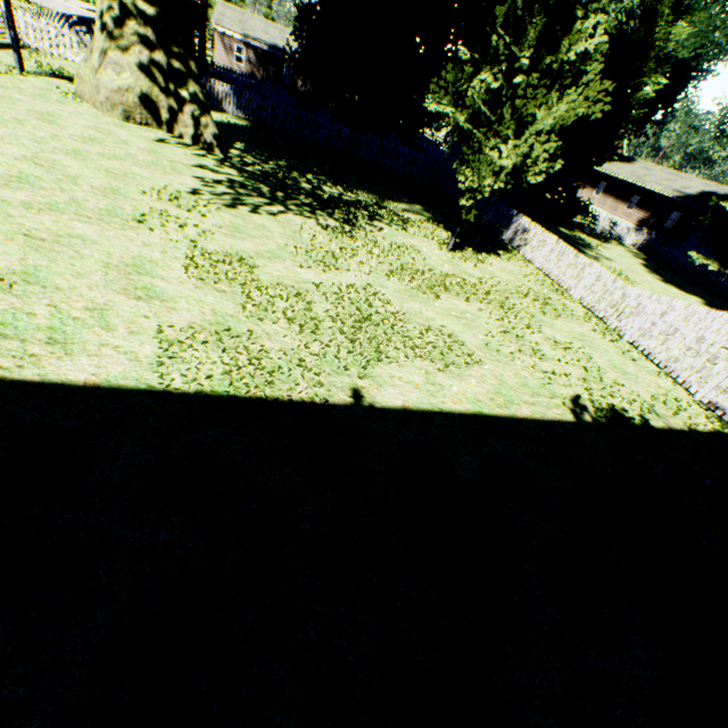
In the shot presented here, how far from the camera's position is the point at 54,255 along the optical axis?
563 centimetres

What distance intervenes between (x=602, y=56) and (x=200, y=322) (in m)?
31.9

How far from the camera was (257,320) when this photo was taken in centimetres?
602

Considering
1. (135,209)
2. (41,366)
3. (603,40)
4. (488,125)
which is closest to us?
(41,366)

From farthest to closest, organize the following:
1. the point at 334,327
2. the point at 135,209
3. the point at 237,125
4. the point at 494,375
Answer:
the point at 237,125 > the point at 135,209 > the point at 494,375 > the point at 334,327

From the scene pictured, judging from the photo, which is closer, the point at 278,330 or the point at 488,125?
the point at 278,330

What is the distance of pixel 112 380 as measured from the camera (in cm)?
420

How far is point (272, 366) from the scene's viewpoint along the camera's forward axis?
17.1 feet

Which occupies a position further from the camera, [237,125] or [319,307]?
[237,125]

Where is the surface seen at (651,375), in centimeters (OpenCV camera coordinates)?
(759, 32, 962)

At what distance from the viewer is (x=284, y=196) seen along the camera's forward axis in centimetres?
1211

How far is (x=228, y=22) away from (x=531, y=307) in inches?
1927

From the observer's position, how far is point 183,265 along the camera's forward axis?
6543 millimetres

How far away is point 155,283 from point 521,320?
27.8 feet

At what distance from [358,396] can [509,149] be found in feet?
29.4

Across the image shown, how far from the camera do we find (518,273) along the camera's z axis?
13.3 metres

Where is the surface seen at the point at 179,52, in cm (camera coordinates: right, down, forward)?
(-599, -1009, 1180)

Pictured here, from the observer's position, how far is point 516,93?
9.45 meters

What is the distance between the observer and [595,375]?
8.52 m

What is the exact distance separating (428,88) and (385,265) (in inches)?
635

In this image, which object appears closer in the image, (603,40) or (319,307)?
(319,307)

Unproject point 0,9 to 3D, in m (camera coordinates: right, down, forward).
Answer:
(-15.67, -15.28, 15.70)

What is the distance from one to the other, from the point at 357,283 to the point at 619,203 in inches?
1741
